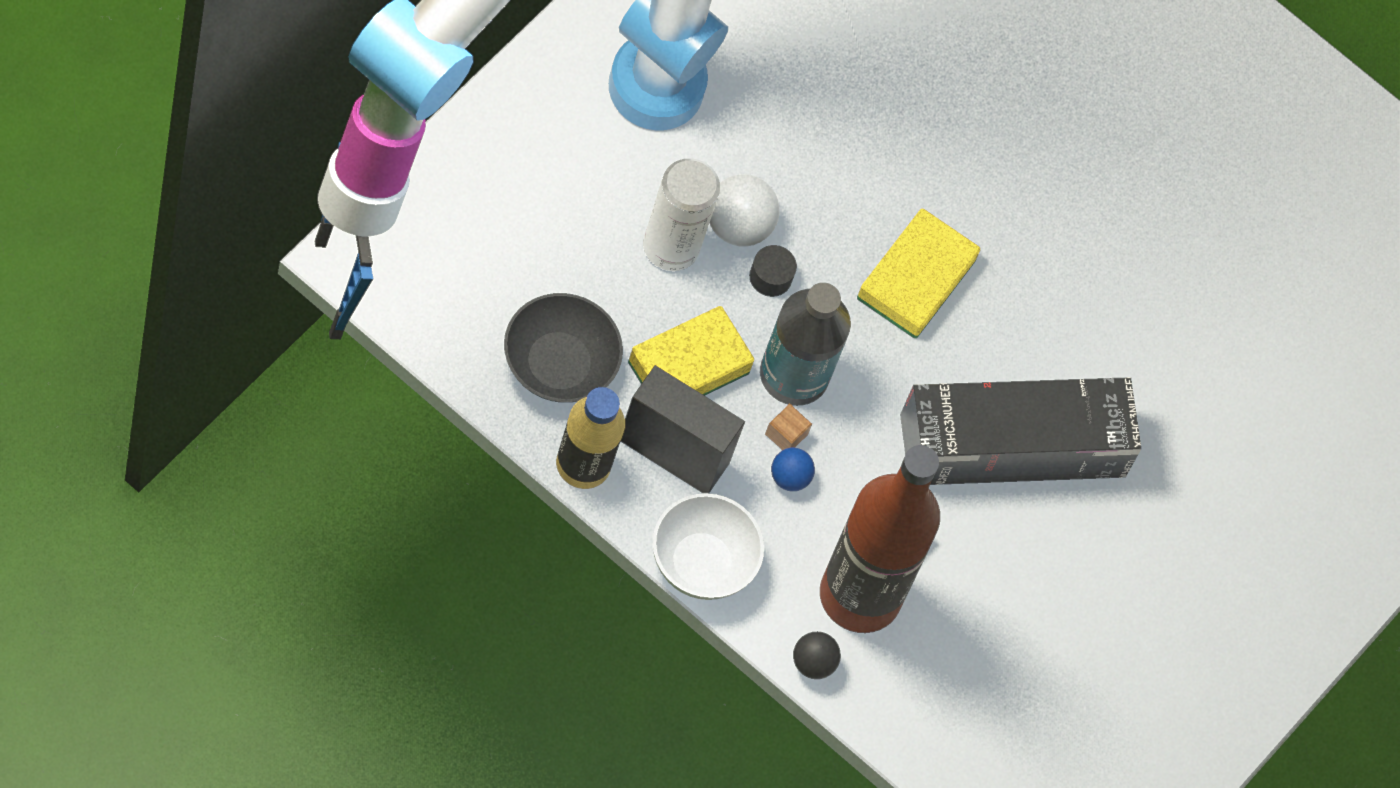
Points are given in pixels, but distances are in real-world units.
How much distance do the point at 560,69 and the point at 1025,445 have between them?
1.879ft

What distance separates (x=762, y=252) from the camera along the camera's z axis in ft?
16.449

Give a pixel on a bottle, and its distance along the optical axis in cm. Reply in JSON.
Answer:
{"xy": [883, 545], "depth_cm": 473.0}

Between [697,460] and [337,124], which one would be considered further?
[337,124]

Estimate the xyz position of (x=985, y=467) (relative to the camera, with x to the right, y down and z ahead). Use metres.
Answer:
(0.258, 0.066, 4.946)

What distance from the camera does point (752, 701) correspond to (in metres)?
5.629

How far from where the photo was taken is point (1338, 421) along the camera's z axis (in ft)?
16.598

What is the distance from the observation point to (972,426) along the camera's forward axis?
16.162ft

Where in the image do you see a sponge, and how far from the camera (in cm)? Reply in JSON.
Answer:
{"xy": [696, 353], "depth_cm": 495.6}

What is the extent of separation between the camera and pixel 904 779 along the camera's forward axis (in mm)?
4850

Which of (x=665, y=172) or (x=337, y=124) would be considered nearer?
(x=665, y=172)

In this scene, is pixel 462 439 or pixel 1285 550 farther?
pixel 462 439

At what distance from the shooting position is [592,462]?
4.865 m

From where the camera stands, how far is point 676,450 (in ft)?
16.056

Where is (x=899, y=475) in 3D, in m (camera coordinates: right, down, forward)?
(0.170, 0.070, 4.668)

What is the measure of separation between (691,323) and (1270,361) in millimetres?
549

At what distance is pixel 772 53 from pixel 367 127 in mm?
757

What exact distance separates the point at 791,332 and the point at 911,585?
251 millimetres

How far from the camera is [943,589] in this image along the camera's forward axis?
4931 millimetres
